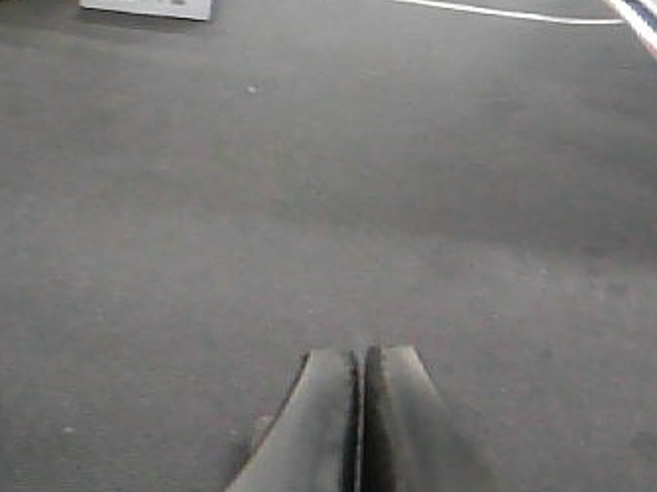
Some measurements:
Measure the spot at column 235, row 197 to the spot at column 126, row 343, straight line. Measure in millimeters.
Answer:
Around 196 millimeters, point to point.
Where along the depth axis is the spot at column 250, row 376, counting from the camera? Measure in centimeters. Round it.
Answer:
Maybe 50 centimeters.
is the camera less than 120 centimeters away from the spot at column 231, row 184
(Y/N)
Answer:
Y
